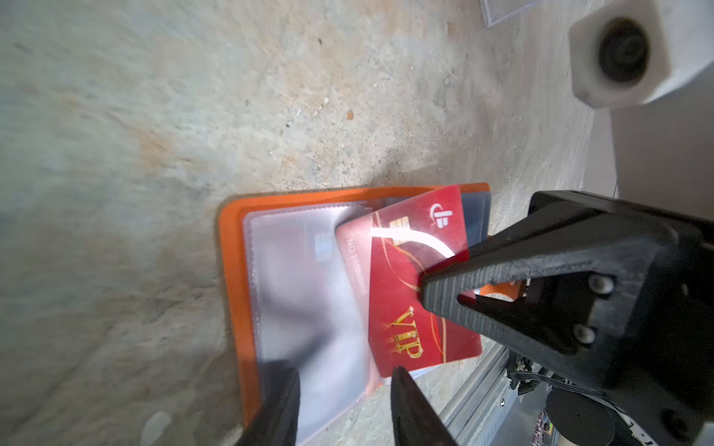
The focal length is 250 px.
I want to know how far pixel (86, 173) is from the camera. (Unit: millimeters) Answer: 56 mm from the camera.
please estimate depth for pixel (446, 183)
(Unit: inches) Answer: Close to 6.3 in.
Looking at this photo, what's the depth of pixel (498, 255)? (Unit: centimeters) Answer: Depth: 10.5 cm.
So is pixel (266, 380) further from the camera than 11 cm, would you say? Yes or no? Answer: no
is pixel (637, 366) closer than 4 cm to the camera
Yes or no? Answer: no
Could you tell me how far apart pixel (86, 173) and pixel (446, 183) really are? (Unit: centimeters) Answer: About 16.3 cm, straight-line.
